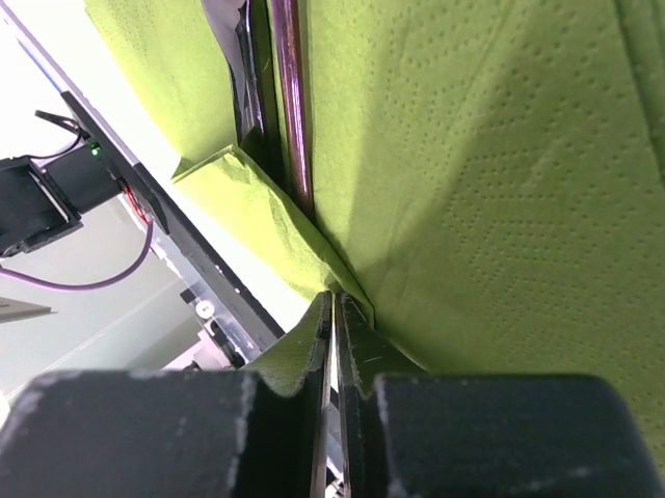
Question: Does the camera see the utensils at <288, 114> from a shorter distance than the spot at <12, 204>? Yes or no?
Answer: Yes.

Question: Measure the utensils at <288, 114> to the spot at <294, 349>, straight line. Report lengths in cm. No need to be exact. Don't use digits.
Answer: Six centimetres.

Question: quick q: the spot at <294, 349> farther from cam than the spot at <258, 114>? Yes or no?
Answer: No.

Question: What's the z-distance of the spot at <178, 329> from the camera? Report lengths in cm. No need to be exact. Don't use digits.
Answer: Two hundred five centimetres.

Question: For the log: distance between the spot at <502, 172> and the spot at <258, 114>? Report lengths in cm. No need to be exact. Don't use digits.
Answer: Eight centimetres.

Question: How much depth separates the spot at <366, 75> from the spot at <276, 178>? Report lengths in cm. No need to be exact. Don't use digits.
Answer: Six centimetres.

